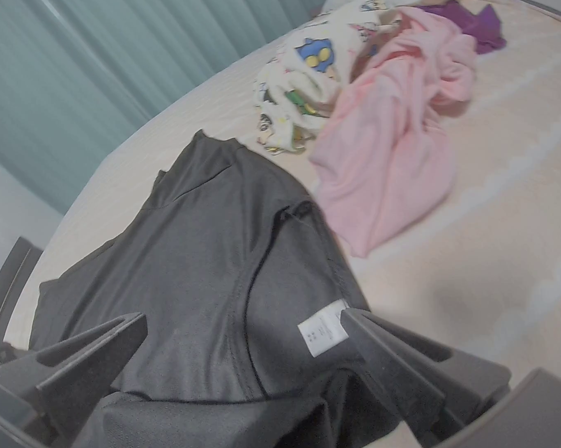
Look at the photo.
Does the spot at pixel <230, 40> or the spot at pixel <300, 200> sit farther from the camera? Answer in a sentence.
Answer:
Comparing the spot at pixel <300, 200> and the spot at pixel <230, 40>, the more distant object is the spot at pixel <230, 40>.
In this picture, how far from the camera is the spot at pixel <66, 151> in cm? Answer in a sentence.
Answer:
The spot at pixel <66, 151> sits 120.2 cm from the camera.
From where the camera stands, is the spot at pixel <173, 184> or the spot at pixel <188, 58> closer? Answer in a sentence.
Answer:
For the spot at pixel <173, 184> versus the spot at pixel <188, 58>, closer to the camera is the spot at pixel <173, 184>.
The spot at pixel <381, 185>: less than 7.8 cm from camera?
Answer:
Nope.
From the camera, how far is the spot at pixel <393, 121> in cm? Answer in a sentence.
Answer:
The camera's distance to the spot at pixel <393, 121> comes out to 12.0 cm.
